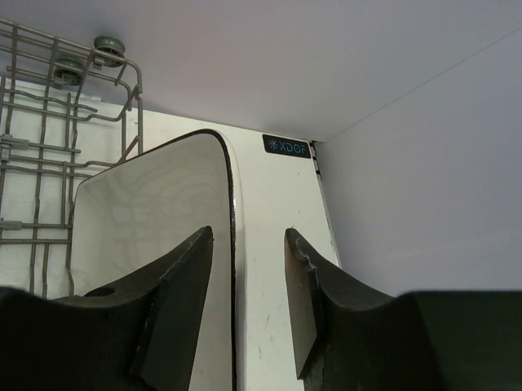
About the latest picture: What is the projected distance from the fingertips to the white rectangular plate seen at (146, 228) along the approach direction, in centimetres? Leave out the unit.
3.2
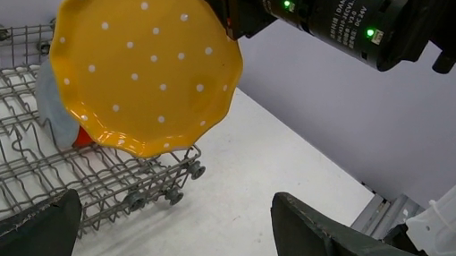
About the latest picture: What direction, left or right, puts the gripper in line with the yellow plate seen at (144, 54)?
left
